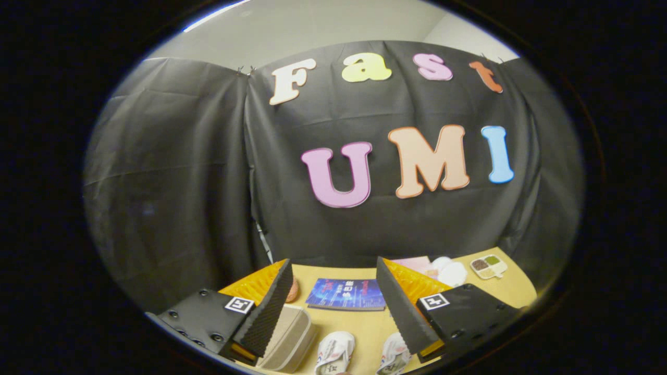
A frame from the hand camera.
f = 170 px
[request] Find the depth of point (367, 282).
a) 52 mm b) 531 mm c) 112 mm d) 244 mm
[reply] b)
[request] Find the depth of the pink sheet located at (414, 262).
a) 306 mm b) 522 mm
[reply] b)
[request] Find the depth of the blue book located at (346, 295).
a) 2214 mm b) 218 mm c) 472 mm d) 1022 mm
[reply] c)
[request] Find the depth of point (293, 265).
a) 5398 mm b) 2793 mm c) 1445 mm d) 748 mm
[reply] d)
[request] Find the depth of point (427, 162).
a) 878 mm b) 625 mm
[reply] b)
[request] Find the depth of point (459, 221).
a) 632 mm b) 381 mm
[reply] a)
